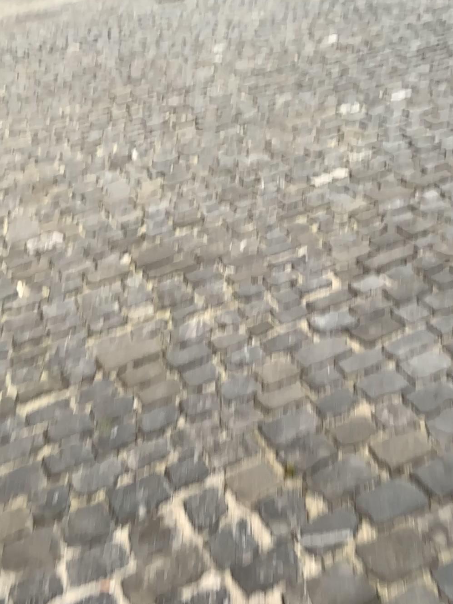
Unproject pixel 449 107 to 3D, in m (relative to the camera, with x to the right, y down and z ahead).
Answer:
(1.33, -1.16, 4.30)

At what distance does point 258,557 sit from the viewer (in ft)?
5.53

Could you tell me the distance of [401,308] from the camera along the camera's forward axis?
96.8 inches

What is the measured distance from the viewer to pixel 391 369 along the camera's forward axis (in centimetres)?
219

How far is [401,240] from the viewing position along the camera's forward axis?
2.89m

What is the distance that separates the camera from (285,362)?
2.32 m

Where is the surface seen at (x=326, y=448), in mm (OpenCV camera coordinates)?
(269, 394, 1952)

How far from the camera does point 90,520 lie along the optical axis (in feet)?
6.20

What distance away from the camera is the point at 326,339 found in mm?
2390

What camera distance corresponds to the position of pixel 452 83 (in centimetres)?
472

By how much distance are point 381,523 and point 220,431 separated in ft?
1.86

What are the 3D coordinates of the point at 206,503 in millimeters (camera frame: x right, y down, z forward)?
(-50, 513, 1864)

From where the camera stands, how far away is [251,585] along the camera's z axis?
1.62 metres
